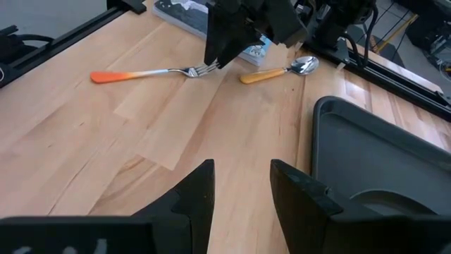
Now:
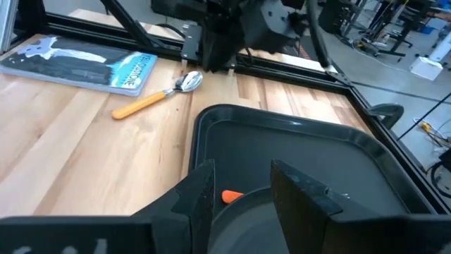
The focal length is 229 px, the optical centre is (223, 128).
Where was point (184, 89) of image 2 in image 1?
[301, 72]
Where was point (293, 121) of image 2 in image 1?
[401, 135]
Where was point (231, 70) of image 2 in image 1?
[342, 65]
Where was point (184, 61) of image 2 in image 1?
[299, 44]
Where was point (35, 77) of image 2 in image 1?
[177, 24]
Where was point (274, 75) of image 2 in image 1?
[383, 82]
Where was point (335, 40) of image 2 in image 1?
[419, 56]
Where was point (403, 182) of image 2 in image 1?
out of view
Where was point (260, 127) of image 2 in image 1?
[365, 130]
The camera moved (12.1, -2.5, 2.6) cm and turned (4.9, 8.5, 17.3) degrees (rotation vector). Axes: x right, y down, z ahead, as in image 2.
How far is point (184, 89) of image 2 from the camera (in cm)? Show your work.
Same point in image 1: (301, 72)
Lens distortion: small
With the camera's turn undone = (301, 72) rotated by (-4.9, -8.5, -17.3) degrees = (248, 79)
Disparity in x = 248 - 184 = 64 px
Pixels from centre = 248 - 223 = 25 px
Depth = (focal length * move right - pixels from centre * move ahead) / disparity = (229 * 12.1 - 25 * 2.6) / 64 = (2770.9 - 65) / 64 = 2705.9 / 64 = 42.3 cm
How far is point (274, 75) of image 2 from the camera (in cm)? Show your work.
Same point in image 1: (383, 82)
Lens distortion: small
With the camera's turn undone = (383, 82) rotated by (-4.9, -8.5, -17.3) degrees = (319, 69)
Disparity in x = 319 - 274 = 45 px
Pixels from centre = 319 - 223 = 96 px
Depth = (focal length * move right - pixels from centre * move ahead) / disparity = (229 * 12.1 - 96 * 2.6) / 45 = (2770.9 - 249.6) / 45 = 2521.3 / 45 = 56.0 cm
